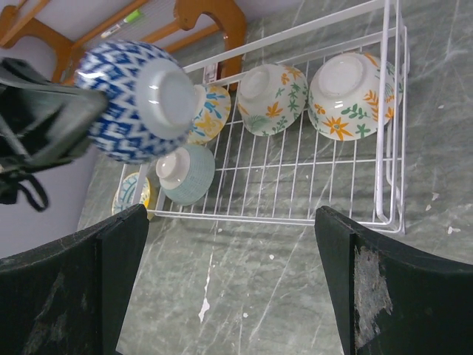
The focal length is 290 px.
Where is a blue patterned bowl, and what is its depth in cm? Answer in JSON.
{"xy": [186, 171], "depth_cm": 46.9}
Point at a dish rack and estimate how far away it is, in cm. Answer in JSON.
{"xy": [273, 179], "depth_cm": 47.2}
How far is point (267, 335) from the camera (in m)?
0.40
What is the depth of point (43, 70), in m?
0.75
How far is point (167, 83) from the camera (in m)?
0.24
